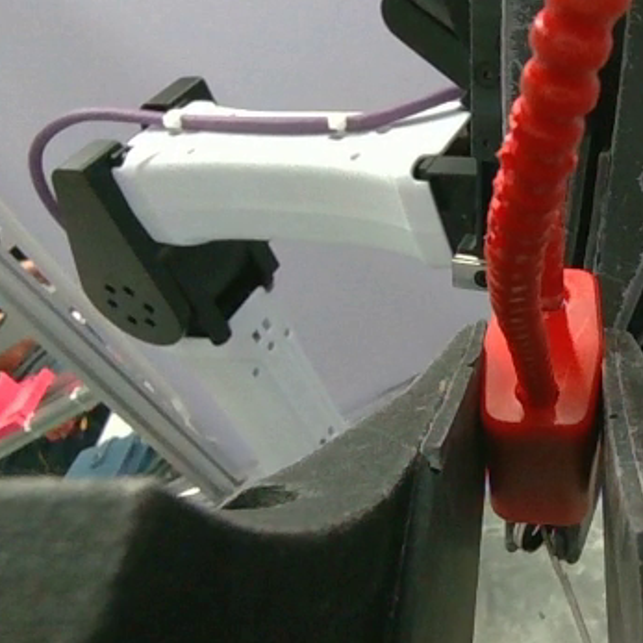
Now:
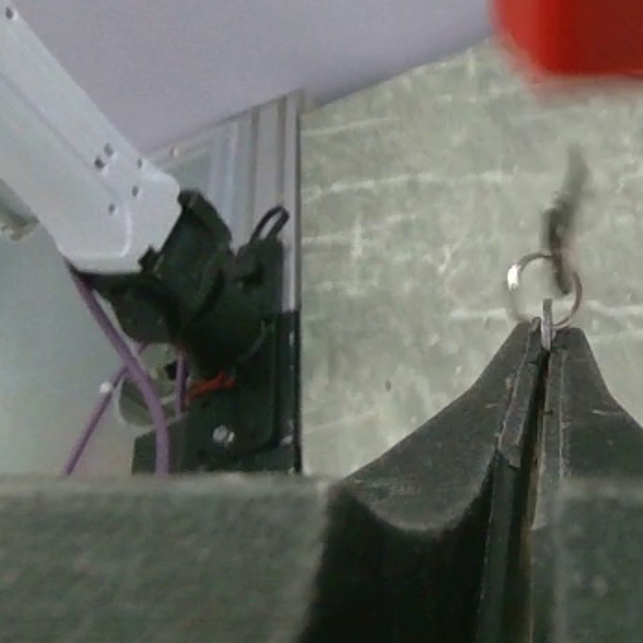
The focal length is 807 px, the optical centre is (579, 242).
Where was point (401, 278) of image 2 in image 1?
hidden
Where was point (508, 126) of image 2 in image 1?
hidden
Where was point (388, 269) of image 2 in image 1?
hidden
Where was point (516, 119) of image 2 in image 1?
hidden
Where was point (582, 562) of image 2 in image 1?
on the gripper
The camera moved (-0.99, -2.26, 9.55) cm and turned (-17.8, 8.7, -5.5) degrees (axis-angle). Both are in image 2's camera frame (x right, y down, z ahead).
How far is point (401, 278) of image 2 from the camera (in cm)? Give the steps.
Same point in image 1: hidden, so can't triangulate
Depth ≈ 62.0 cm
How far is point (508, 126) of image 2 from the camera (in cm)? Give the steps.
Same point in image 1: hidden, so can't triangulate
Depth ≈ 69.5 cm
